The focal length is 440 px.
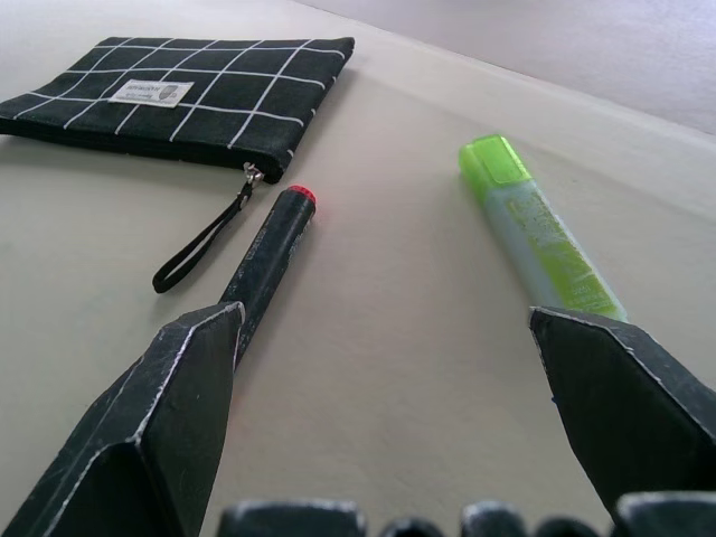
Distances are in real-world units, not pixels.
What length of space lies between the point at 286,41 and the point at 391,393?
232 millimetres

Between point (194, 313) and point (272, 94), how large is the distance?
0.187 metres

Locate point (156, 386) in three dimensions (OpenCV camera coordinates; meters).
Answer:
(-0.028, 0.017, 0.062)

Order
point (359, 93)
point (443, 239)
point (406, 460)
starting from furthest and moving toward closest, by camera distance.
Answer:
point (359, 93)
point (443, 239)
point (406, 460)

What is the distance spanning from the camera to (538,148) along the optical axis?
21.5cm

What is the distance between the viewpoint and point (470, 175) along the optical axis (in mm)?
193

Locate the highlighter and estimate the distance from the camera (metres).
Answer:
[538,229], 0.163 metres

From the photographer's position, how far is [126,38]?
0.313 metres

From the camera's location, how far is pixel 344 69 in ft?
0.923

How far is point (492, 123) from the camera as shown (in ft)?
0.753

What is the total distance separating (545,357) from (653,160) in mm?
159

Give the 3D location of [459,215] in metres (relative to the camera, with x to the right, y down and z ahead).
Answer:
(0.046, -0.023, 0.192)

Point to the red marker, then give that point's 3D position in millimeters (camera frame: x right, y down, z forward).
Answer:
(270, 257), at (-33, -4, 174)

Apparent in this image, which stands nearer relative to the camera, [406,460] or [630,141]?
[406,460]

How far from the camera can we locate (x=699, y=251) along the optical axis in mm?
170

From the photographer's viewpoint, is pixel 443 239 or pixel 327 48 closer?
pixel 443 239

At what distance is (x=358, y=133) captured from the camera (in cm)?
23.5

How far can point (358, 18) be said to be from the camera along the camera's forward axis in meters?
0.325

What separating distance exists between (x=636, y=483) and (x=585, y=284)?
9.1 cm
